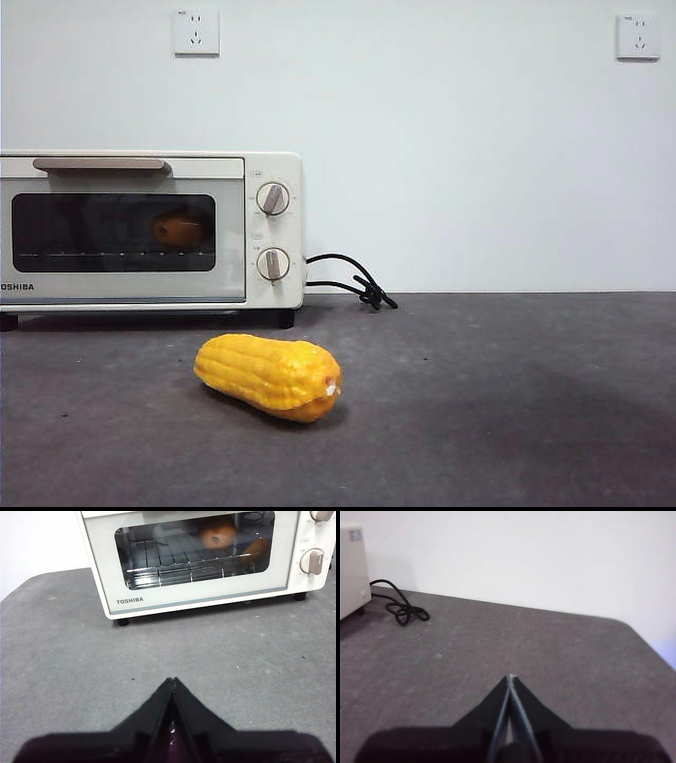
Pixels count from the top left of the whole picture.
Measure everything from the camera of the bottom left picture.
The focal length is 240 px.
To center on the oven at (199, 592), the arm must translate right.
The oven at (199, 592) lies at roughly 384 mm from the camera.
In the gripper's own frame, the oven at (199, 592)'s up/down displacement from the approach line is 5 mm up.
